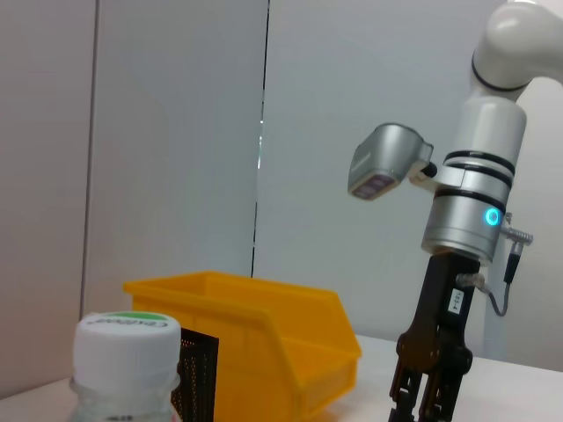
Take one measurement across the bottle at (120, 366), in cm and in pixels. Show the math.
Real size ≈ 3.0 cm
Opposite edges: (74, 366), (176, 367)
Size in the image = √((176 - 74)² + (367 - 366)²) = 102 px
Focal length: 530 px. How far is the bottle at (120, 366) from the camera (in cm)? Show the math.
Distance from the camera = focal length × real size / size in the image = 530 × 3.0 / 102 = 15.6 cm
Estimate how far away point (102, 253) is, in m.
0.660
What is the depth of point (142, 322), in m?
0.170
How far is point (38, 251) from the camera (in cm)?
58.0
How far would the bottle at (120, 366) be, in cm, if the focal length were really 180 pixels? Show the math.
Distance from the camera = focal length × real size / size in the image = 180 × 3.0 / 102 = 5.3 cm
